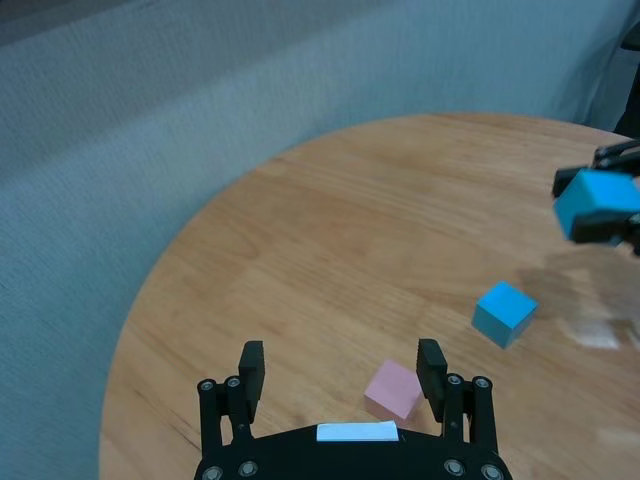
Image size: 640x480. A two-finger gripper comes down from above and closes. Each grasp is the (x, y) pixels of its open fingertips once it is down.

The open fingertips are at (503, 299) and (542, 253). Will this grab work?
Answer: No

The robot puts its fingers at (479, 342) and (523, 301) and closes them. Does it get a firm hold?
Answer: Yes

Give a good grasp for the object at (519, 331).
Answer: [[459, 345], [541, 299]]

